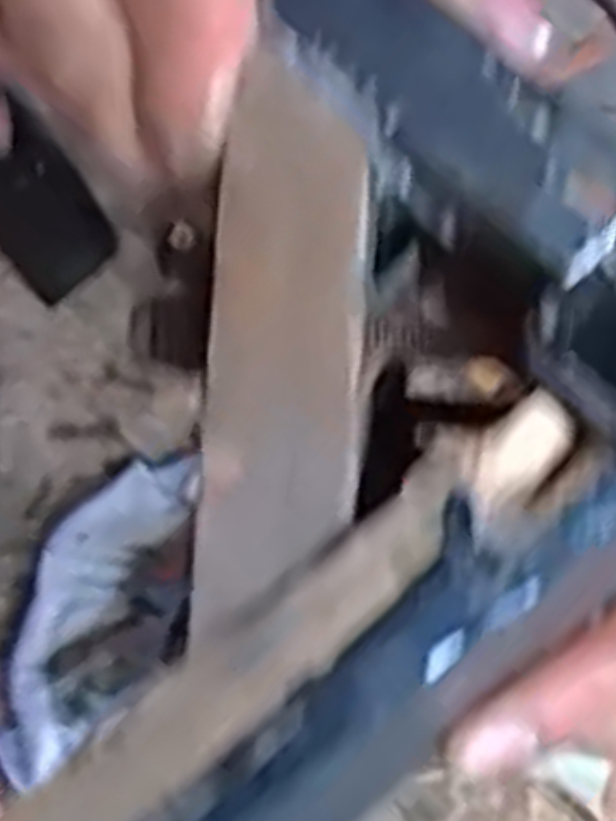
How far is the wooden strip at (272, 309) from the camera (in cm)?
19.9
